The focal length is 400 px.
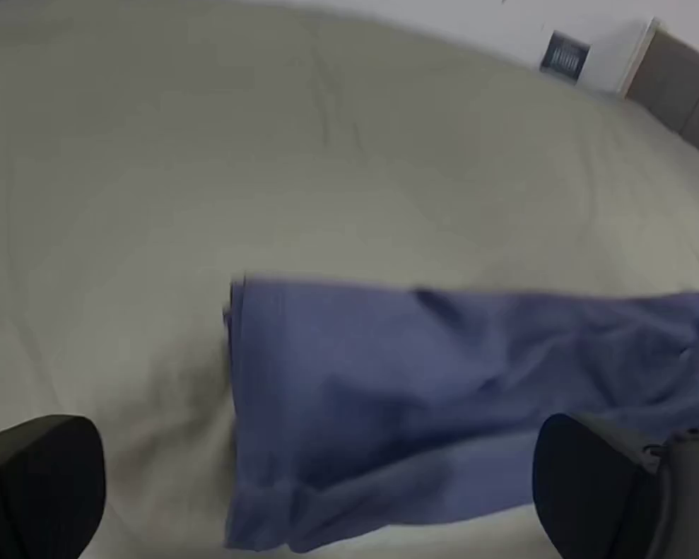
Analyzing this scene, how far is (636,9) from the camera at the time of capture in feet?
3.206

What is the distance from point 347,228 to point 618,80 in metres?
1.495

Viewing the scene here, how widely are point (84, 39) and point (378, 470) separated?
35.24 inches

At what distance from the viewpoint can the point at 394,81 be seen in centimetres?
68.2

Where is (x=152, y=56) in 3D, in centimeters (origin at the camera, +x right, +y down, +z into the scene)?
(-34.5, -38.5, 56.9)

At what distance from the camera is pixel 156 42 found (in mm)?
625

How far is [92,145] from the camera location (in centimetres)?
35.9

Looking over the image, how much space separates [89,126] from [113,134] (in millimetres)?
41

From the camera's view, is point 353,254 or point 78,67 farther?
point 78,67

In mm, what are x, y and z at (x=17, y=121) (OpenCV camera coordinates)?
(-417, -185, 359)

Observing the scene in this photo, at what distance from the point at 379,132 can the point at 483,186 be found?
15.6 centimetres

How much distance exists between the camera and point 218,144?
1.341 feet

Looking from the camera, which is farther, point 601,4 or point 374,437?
point 601,4

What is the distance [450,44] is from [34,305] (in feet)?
4.101

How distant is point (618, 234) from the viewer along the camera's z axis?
0.481 meters

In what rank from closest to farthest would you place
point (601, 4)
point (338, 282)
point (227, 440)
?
point (227, 440)
point (338, 282)
point (601, 4)

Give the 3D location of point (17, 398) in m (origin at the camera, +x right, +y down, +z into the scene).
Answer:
(-0.197, 0.080, 0.182)

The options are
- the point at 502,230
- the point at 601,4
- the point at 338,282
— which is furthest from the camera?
the point at 601,4

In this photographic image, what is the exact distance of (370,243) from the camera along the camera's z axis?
352mm

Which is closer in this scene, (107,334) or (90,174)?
(107,334)

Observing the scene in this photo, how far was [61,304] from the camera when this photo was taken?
9.21 inches

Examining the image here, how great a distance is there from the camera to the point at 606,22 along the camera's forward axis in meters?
1.026

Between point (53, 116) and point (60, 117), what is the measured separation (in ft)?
0.037
